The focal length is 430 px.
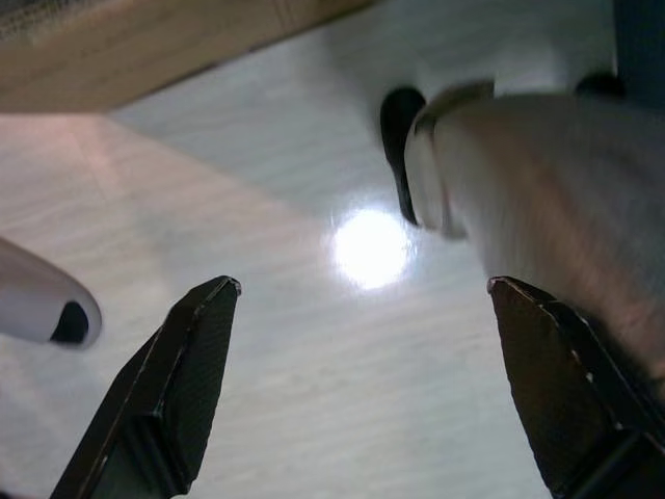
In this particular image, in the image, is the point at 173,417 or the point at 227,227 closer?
the point at 173,417

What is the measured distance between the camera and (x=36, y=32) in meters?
0.21

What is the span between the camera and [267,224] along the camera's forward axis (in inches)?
24.63

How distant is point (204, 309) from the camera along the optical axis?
3.36 inches

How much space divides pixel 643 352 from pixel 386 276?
1.834 ft

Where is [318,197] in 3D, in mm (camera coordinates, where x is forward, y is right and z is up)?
(611, -25, 73)

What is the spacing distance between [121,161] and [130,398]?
62.1 cm

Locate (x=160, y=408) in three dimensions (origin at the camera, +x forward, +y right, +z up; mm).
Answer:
(67, -28, -25)

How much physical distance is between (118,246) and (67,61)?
434 millimetres

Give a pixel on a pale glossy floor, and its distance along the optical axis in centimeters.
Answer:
(312,363), 69.7 centimeters

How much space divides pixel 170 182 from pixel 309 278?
24.6cm

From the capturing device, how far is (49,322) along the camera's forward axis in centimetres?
61.4

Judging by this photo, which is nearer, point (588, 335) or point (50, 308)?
point (588, 335)

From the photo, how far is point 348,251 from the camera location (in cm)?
63.6

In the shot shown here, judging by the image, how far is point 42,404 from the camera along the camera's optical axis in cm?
72.8

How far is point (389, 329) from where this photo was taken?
26.42 inches

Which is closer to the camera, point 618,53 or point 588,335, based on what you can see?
point 588,335

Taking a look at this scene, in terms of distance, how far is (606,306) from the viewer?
0.09 m
